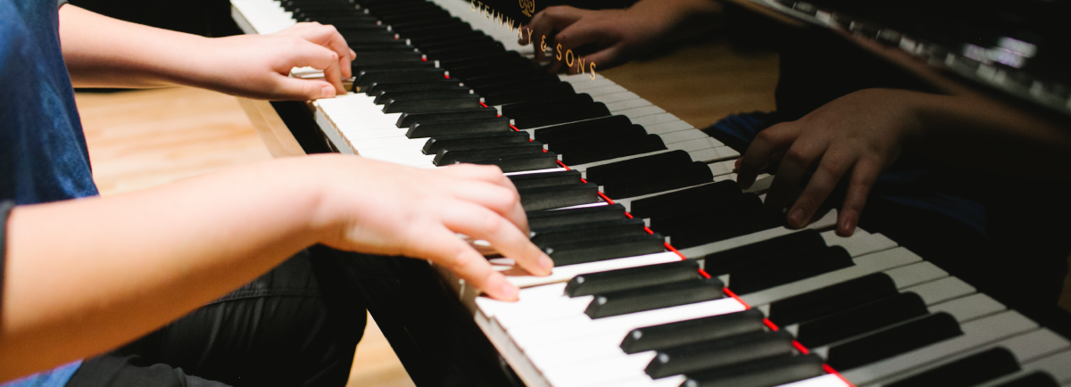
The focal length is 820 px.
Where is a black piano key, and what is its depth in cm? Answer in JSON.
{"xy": [719, 353], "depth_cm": 45.9}
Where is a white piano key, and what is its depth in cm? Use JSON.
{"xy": [615, 323], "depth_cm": 48.5}
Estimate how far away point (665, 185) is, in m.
0.627
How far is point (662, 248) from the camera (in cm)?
56.5
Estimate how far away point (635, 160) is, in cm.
65.7
